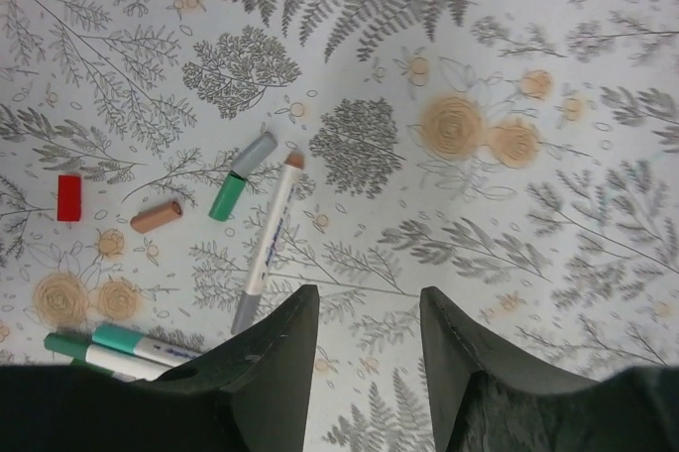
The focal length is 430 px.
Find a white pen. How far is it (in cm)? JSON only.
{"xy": [292, 168], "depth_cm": 26.6}
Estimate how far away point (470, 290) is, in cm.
27.8
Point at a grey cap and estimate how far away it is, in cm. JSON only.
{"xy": [249, 301], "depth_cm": 27.5}
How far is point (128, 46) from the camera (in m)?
0.275
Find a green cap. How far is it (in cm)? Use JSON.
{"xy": [235, 183], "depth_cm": 27.0}
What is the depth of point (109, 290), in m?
0.291
